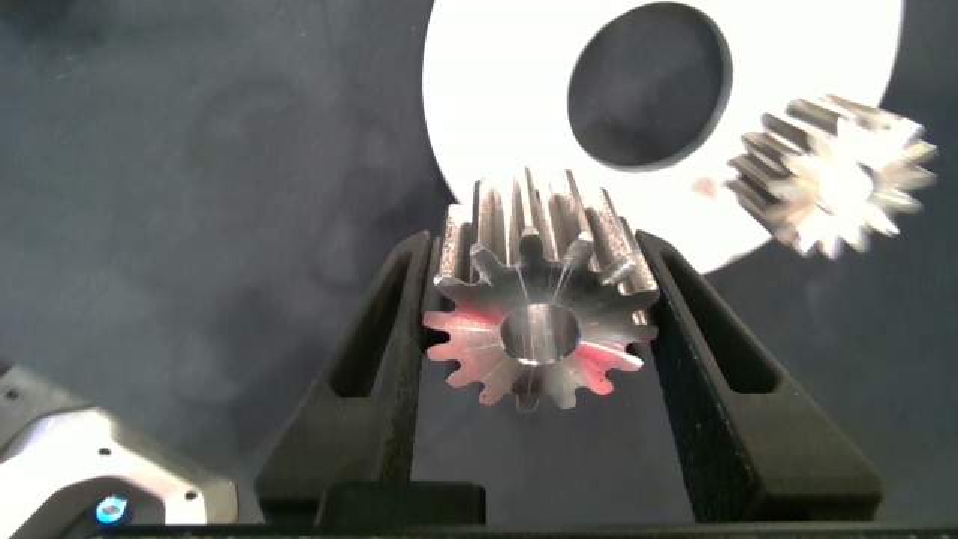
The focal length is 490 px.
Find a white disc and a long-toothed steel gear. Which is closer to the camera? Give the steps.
White disc: pixel (813, 47), depth ≈ 14.1 cm
Long-toothed steel gear: pixel (544, 276), depth ≈ 9.2 cm
Compare the depths: 9.2 < 14.1
Closer to the camera: long-toothed steel gear
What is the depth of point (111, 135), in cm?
16.5
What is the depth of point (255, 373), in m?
0.219
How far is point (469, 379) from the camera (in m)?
0.107
